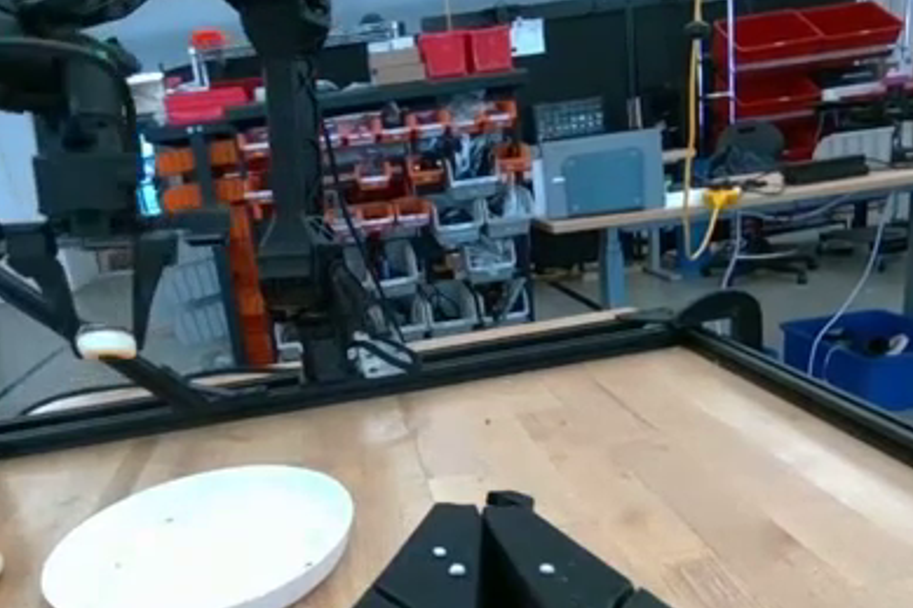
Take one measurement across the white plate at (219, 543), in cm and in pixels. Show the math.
Real size ≈ 18.1 cm
Opposite edges: (52, 606), (351, 506)
Size in pixels = √((351 - 52)² + (606 - 506)²) = 315 px
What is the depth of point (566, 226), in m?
2.047
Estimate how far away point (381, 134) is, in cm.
200.6
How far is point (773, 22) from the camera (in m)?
3.418
